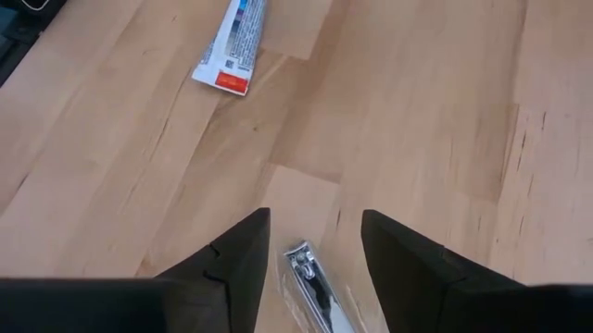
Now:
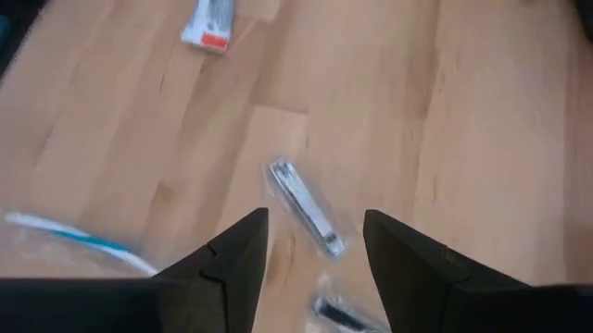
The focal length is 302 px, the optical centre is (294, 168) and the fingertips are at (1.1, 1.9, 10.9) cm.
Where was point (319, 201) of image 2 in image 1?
[346, 308]
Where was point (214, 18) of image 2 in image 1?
[234, 55]
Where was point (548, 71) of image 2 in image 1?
out of view
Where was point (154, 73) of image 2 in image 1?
[155, 116]
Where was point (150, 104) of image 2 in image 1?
[146, 153]
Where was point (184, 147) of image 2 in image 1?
[181, 211]
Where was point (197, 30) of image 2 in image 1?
[213, 67]
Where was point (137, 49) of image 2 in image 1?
[140, 85]
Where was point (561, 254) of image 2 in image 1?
out of view
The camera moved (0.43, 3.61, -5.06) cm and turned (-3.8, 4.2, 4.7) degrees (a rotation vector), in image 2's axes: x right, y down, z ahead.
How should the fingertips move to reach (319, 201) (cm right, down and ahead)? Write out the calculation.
In image 1: (346, 308)
Lens distortion: small
With the camera's turn undone = (346, 308) rotated by (3.8, -4.2, -4.7) degrees = (332, 279)
Disparity in y = 279 - 201 = 78 px
Pixels from centre = 279 - 168 = 111 px
Depth = (focal length × move down - pixels from centre × move ahead) / disparity = (302 × 3.61 - 111 × (-5.06)) / 78 = (1090.22 - (-561.66)) / 78 = 1651.88 / 78 = 21.2 cm
Right of the camera = (x - centre x) × depth / focal length = (319 - 294) × 21.2 / 302 = 1.8 cm
Down from the camera = (y - centre y) × depth / focal length = (201 - 168) × 21.2 / 302 = 2.3 cm
From the fingertips = (right, down, depth) - fingertips = (1.8, 2.3, 21.2) - (1.1, 1.9, 10.9) = (0.7, 0.4, 10.3) cm
Is that point where the fingertips would close? no
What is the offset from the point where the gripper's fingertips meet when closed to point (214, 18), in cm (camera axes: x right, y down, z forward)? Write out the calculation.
In image 1: (234, 55)
Lens distortion: small
With the camera's turn undone = (234, 55) rotated by (3.8, -4.2, -4.7) degrees = (198, 36)
Disparity in y = 36 - 18 = 18 px
Pixels from centre = 36 - 168 = -132 px
Depth = (focal length × move down - pixels from centre × move ahead) / disparity = (302 × 3.61 - (-132) × (-5.06)) / 18 = (1090.22 - 667.92) / 18 = 422.3 / 18 = 23.5 cm
Right of the camera ≈ -6.2 cm
Down from the camera ≈ -11.9 cm
From the fingertips = (right, down, depth) - fingertips = (-6.2, -11.9, 23.5) - (1.1, 1.9, 10.9) = (-7.3, -13.8, 12.6) cm
Is that point where the fingertips would close? no
